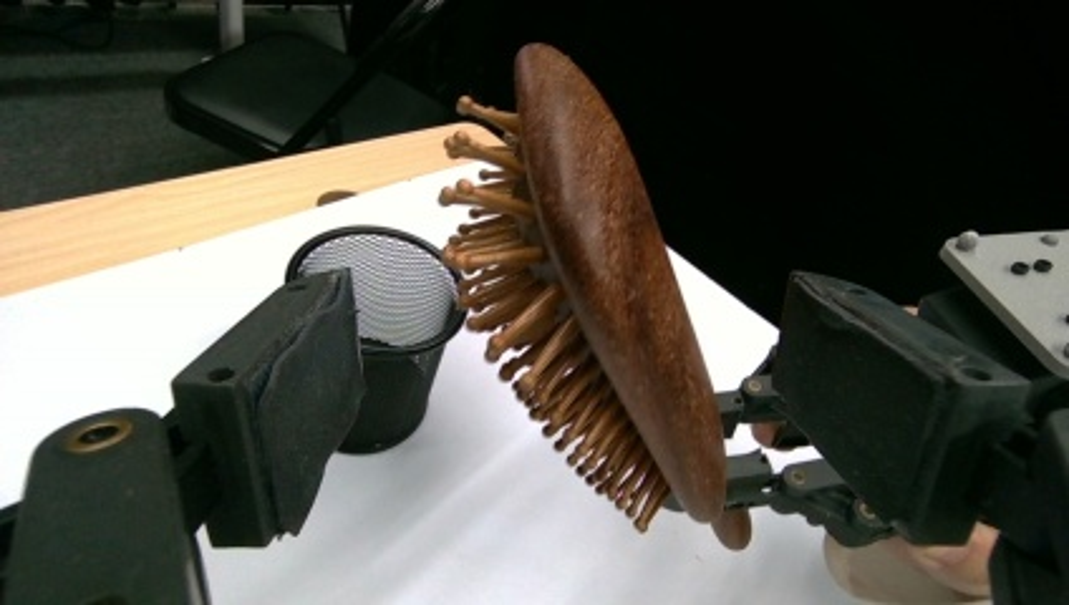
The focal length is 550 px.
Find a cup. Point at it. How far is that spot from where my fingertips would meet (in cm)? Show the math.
Where the fingertips would meet: at (583, 312), depth ≈ 11.2 cm
Cup: at (409, 313), depth ≈ 32.3 cm
Forward = object depth - fingertip depth = 32.3 - 11.2 = 21.1 cm
Right of the fingertips ≈ -8.3 cm
Down from the fingertips ≈ 0.5 cm
Distance = sqrt(forward^2 + right^2 + down^2) = sqrt(21.1^2 + (-8.3)^2 + 0.5^2) = 22.7 cm
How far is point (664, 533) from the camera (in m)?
0.34
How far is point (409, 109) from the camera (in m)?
1.02
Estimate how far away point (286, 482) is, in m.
0.07
